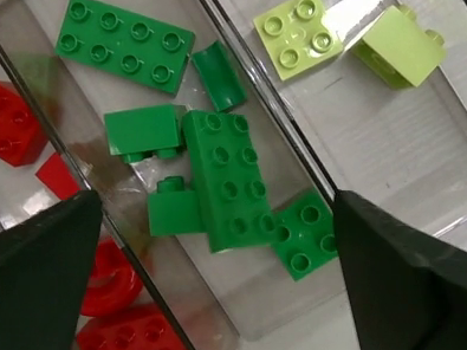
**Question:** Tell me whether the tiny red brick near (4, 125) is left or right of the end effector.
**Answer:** left

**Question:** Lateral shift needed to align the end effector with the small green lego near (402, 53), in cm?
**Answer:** right 7.7

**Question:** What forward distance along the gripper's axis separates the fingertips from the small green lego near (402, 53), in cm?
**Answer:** 7.0

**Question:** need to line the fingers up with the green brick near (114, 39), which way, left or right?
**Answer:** left

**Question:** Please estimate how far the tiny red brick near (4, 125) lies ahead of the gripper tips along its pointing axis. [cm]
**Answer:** 6.8

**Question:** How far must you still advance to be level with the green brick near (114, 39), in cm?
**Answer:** 10.1

